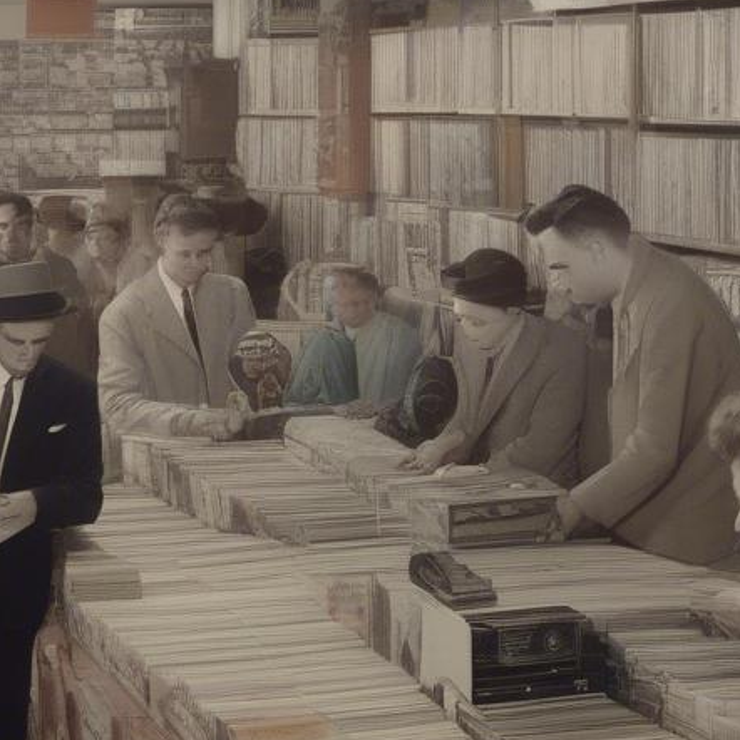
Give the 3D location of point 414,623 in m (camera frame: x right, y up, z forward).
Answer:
(0.07, -0.39, 2.79)

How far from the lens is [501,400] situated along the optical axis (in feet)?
14.9

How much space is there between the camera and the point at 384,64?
8.65 metres

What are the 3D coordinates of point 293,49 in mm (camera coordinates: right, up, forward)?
(-407, 1709, 9851)

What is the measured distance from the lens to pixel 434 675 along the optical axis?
2684 mm

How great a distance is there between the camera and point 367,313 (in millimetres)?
6007

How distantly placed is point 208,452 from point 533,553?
1.20 m

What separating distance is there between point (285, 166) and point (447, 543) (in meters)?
6.98

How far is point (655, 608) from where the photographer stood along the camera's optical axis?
2.80m

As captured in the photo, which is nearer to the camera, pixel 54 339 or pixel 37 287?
pixel 37 287

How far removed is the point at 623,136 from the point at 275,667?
358cm

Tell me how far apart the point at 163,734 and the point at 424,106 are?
553 cm

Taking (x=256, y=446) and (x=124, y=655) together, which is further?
(x=256, y=446)

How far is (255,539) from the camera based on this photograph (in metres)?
3.66

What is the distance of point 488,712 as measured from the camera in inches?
99.4

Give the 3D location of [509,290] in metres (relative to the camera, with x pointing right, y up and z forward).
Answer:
(0.34, 0.19, 4.49)

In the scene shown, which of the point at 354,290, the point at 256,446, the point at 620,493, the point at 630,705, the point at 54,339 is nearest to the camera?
the point at 630,705

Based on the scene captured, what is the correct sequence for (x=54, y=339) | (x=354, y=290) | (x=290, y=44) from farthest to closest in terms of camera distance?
(x=290, y=44), (x=54, y=339), (x=354, y=290)

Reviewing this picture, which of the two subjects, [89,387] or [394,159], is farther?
[394,159]

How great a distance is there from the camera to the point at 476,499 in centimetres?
335

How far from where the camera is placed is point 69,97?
17125 millimetres

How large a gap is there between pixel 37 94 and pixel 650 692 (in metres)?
15.3

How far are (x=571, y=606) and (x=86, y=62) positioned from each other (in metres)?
15.0
